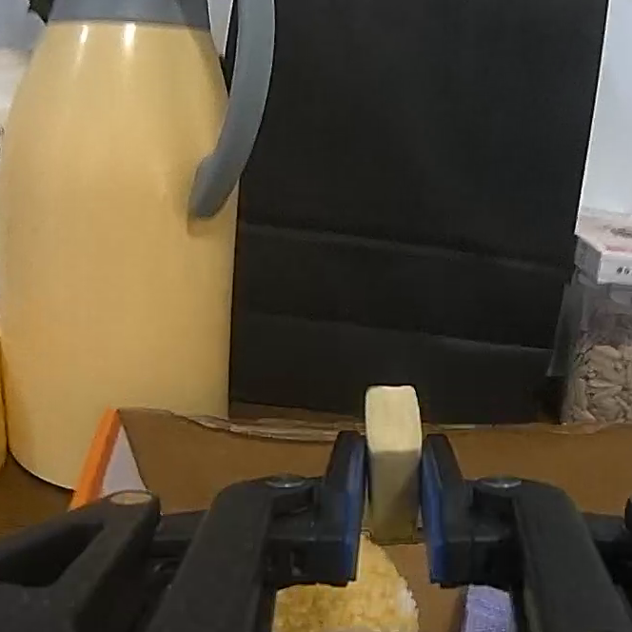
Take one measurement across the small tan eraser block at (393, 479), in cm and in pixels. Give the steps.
Actual size: about 3.2 cm
Edges: (392, 386), (395, 542)
Apparent size = sqrt((395 - 392)^2 + (542 - 386)^2) = 156 px
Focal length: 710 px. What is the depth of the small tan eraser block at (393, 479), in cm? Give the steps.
Depth = focal length * actual size / apparent size = 710 * 3.2 / 156 = 14.6 cm
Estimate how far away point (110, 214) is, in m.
0.322
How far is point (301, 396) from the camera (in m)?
0.503
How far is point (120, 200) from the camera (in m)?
0.322
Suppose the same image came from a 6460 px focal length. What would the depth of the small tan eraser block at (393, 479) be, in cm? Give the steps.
Depth = focal length * actual size / apparent size = 6460 * 3.2 / 156 = 132.5 cm
